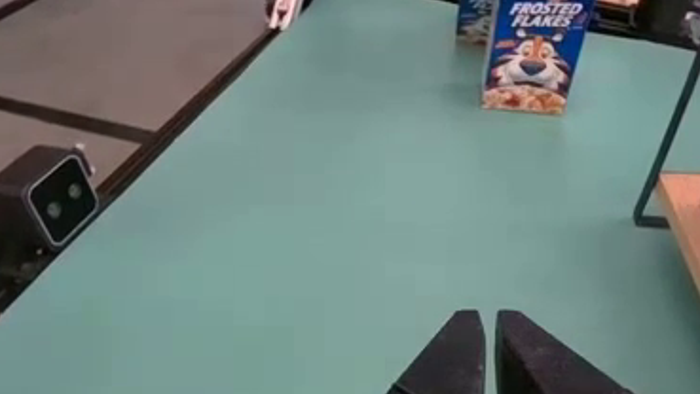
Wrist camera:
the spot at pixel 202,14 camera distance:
2.7 m.
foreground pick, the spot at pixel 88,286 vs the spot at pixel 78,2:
The spot at pixel 88,286.
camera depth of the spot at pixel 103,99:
2.2 m.
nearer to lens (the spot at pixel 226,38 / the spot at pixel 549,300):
The spot at pixel 549,300.
